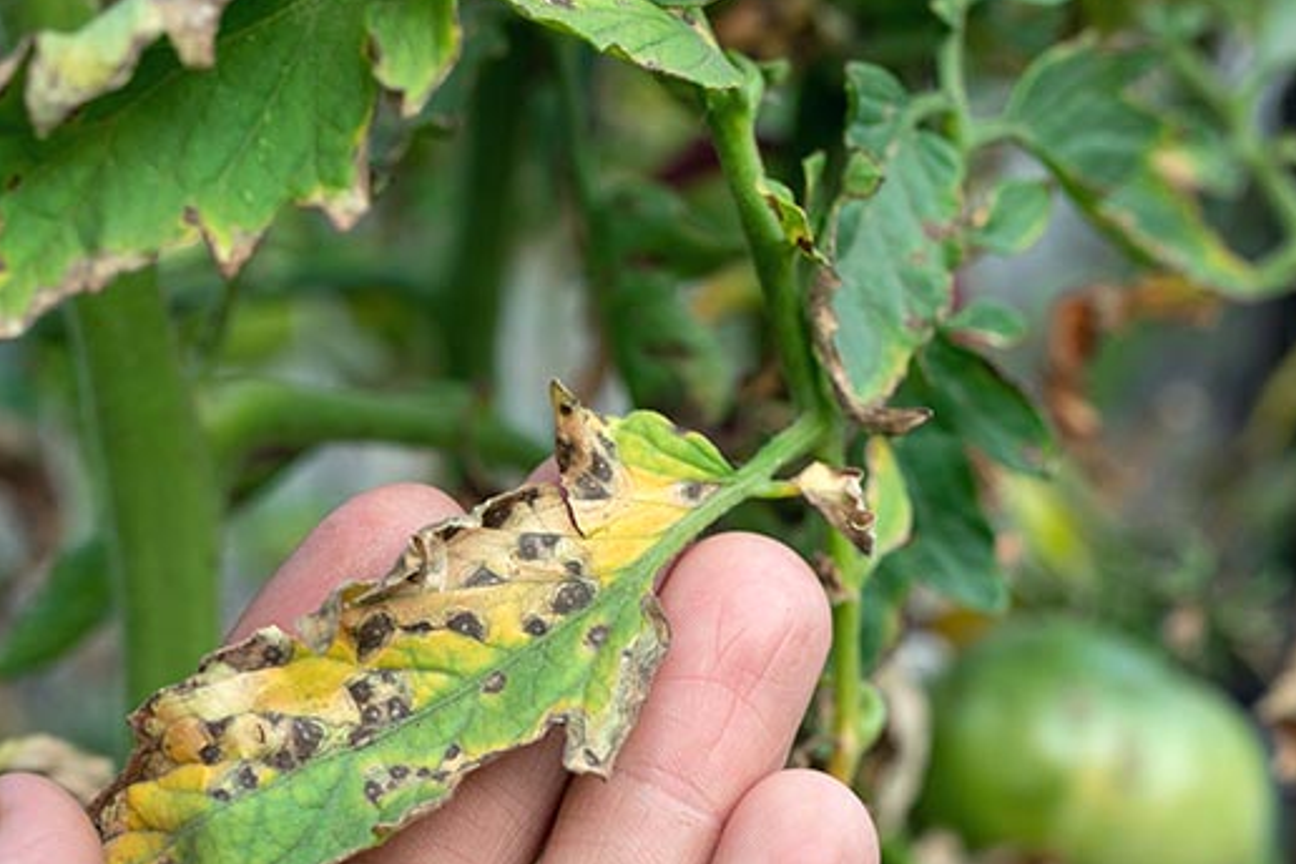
### The green leaflet at (418,676) and the unripe tomato fruit at (1098,769): distance?
(A) 8.0 in (B) 16.7 in (C) 11.6 in (D) 5.6 in
A

### Is the green leaflet at (418,676) or is the unripe tomato fruit at (1098,769) the farther one from the camera?
(A) the green leaflet (B) the unripe tomato fruit
B

